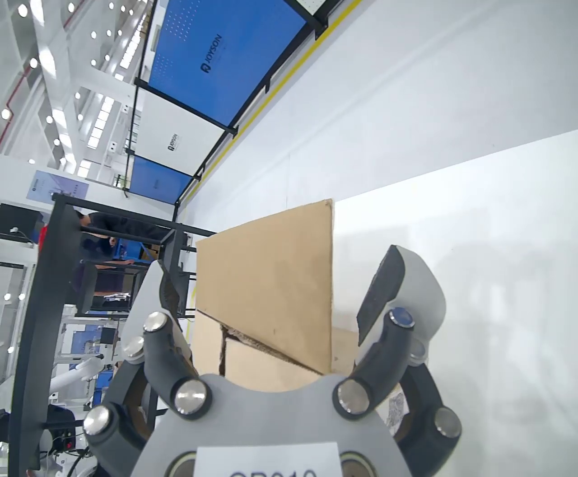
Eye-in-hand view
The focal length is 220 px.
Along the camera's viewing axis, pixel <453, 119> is 84 centimetres out.
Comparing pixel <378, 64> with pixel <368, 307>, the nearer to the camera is pixel <368, 307>.
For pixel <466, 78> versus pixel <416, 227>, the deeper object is pixel <466, 78>.
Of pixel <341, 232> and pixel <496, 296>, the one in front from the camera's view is pixel <496, 296>.
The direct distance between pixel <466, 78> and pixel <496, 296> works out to 109 centimetres.
